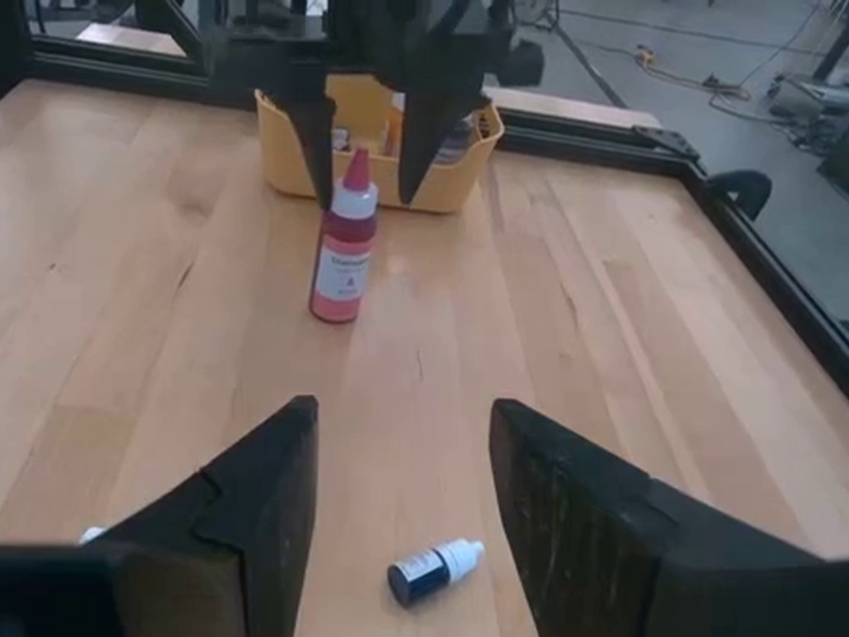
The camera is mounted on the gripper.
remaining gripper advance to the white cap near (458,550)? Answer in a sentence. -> The gripper's remaining advance to be level with the white cap near (458,550) is 0.131 meters.
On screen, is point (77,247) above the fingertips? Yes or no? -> Yes.
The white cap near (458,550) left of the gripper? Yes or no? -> no
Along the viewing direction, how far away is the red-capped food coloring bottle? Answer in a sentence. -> The depth of the red-capped food coloring bottle is 0.361 meters.
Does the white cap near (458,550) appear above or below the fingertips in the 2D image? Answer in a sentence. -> In the 2D image, the white cap near (458,550) is below the fingertips.
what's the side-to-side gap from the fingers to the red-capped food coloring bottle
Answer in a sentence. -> Taken left-right from the claw, the red-capped food coloring bottle is located 0.013 meters to the left.
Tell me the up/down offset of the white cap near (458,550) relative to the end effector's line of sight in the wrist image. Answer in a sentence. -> On the wrist cam picture, the white cap near (458,550) is away from where the fingers aim, vertically, by 0.138 meters down.
